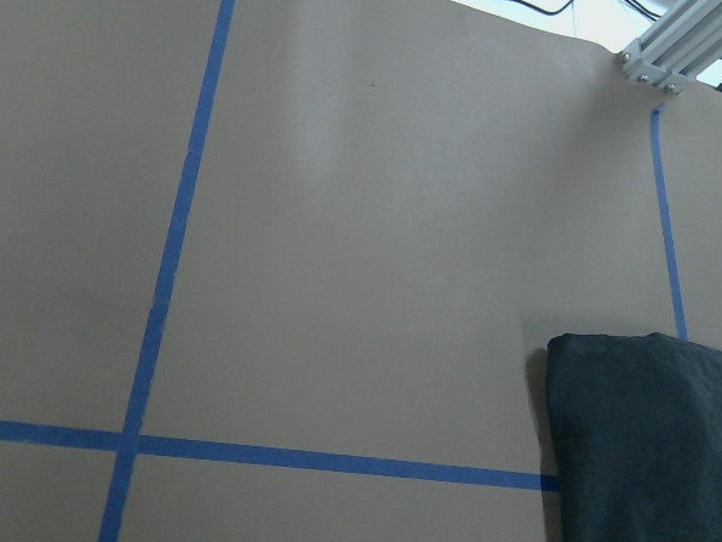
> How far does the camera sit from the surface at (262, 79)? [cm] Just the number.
41.7
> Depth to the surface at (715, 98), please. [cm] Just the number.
57.2
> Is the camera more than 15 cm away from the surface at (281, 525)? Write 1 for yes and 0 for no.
1
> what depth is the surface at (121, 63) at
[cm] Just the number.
38.8
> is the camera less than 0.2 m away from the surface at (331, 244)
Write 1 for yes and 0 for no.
0
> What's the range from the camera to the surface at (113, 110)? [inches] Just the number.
14.7
